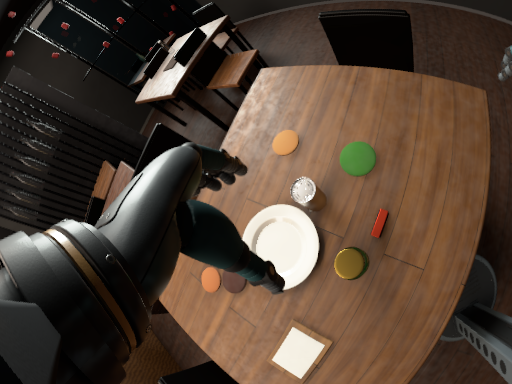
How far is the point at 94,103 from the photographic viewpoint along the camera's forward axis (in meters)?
2.73

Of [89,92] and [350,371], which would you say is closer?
[350,371]

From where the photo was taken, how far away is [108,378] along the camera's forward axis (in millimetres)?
34

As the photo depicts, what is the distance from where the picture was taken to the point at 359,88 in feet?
2.07

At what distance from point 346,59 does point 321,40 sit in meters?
1.34

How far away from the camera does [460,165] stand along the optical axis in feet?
1.29

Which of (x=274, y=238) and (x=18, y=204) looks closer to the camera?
(x=274, y=238)

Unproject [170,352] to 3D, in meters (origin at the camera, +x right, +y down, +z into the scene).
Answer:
(-0.893, 1.676, 1.680)

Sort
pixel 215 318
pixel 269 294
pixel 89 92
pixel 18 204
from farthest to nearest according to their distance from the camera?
pixel 89 92
pixel 18 204
pixel 215 318
pixel 269 294

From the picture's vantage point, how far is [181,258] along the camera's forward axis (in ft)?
2.80

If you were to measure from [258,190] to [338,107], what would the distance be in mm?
401

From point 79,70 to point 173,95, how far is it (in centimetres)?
273.0

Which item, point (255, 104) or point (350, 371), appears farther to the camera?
point (255, 104)

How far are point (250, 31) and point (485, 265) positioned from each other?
3657 mm

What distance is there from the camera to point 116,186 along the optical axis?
1.37 m

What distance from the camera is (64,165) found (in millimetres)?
1711

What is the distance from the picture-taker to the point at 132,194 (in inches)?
3.38

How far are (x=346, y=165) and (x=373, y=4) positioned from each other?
2.58m

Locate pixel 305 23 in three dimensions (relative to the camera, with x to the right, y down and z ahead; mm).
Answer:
(609, -2074, 2027)

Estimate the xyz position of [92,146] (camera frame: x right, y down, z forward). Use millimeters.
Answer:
(-1845, -513, 1897)

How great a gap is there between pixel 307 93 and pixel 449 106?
521 mm

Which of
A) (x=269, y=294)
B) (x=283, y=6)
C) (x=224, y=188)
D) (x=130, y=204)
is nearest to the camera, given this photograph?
(x=130, y=204)

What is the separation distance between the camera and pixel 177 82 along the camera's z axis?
1.48m
